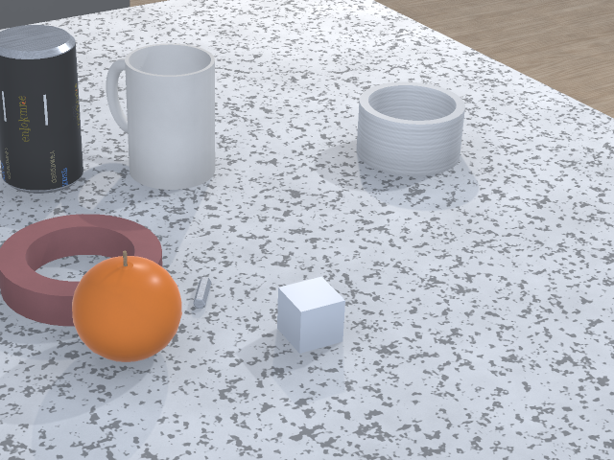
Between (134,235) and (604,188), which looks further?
(604,188)

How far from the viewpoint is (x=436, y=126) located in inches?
40.18

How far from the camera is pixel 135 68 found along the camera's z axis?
100.3cm

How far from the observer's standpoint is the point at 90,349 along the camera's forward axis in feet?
2.554

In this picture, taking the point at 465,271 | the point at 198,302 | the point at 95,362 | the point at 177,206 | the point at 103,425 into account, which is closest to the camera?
the point at 103,425

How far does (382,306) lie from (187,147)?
23.0 cm

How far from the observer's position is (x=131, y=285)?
0.759 m

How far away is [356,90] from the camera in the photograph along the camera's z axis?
1.197 metres

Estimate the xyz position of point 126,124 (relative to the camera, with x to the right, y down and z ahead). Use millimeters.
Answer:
(-154, -90, 1043)

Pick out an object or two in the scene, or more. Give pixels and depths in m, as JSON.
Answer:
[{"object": "can", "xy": [39, 109], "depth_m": 0.949}]

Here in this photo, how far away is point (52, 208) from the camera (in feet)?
3.174

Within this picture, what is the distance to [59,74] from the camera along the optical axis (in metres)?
0.944

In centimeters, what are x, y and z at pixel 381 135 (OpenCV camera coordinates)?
(6.3, -8.0, 103.1)

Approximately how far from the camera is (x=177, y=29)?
1.327 m

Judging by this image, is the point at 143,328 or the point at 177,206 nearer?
the point at 143,328

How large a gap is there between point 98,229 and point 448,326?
26.4 centimetres

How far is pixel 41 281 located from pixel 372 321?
0.744 ft

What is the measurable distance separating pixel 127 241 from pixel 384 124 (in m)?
0.258
